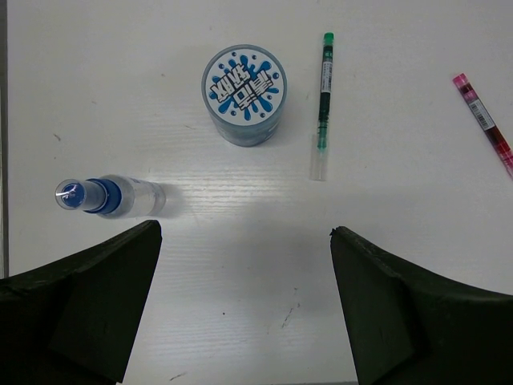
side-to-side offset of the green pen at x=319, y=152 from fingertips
Should be 6 centimeters right.

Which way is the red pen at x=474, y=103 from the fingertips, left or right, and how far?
21 centimeters right, roughly.

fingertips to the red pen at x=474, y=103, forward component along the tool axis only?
18 centimeters ahead.

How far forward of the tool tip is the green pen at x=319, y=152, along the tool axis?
The green pen at x=319, y=152: 14 centimeters.

